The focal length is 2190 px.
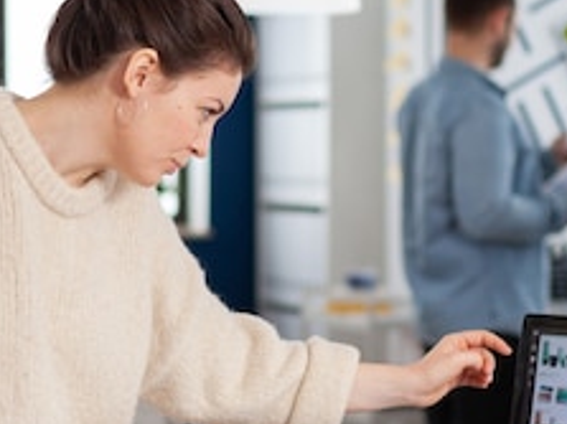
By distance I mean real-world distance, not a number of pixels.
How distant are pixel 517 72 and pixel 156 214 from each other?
382 centimetres

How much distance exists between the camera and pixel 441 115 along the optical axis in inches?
214

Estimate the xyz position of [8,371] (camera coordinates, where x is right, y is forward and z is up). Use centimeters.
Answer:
(-31, 250, -18)

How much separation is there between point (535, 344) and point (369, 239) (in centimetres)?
450

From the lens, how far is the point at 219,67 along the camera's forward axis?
2.53 meters

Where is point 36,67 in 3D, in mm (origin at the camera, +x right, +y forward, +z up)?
(-861, 7642, 506)

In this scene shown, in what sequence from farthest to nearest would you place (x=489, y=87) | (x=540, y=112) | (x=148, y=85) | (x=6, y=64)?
(x=6, y=64), (x=540, y=112), (x=489, y=87), (x=148, y=85)

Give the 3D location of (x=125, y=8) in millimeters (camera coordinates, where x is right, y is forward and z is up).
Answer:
(-181, 2511, 233)

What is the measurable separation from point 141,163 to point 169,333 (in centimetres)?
26

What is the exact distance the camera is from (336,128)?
23.7ft

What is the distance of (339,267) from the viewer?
7255 mm

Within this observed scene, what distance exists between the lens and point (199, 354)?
2719mm

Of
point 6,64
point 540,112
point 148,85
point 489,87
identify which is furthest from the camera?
point 6,64

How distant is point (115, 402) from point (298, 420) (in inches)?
10.9

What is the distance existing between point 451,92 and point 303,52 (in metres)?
2.04

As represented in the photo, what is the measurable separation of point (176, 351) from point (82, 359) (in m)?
0.18

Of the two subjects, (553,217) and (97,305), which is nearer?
(97,305)

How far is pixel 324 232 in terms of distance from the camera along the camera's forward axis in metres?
7.25

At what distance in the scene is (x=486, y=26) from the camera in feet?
17.7

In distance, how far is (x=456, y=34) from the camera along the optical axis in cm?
544

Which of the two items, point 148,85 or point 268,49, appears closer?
point 148,85

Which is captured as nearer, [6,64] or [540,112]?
[540,112]

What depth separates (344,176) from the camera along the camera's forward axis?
23.9 feet
